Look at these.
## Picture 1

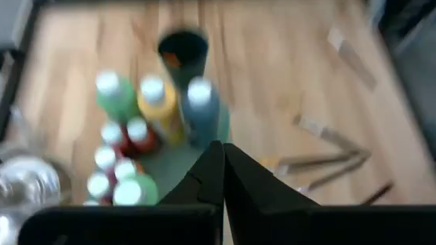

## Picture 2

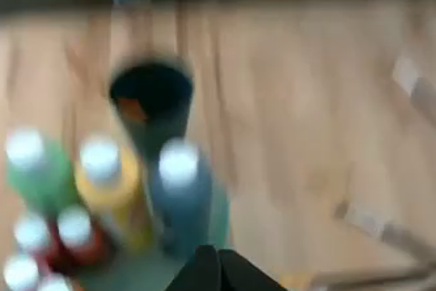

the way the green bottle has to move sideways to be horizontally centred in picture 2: right.
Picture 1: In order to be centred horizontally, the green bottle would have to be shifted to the right.
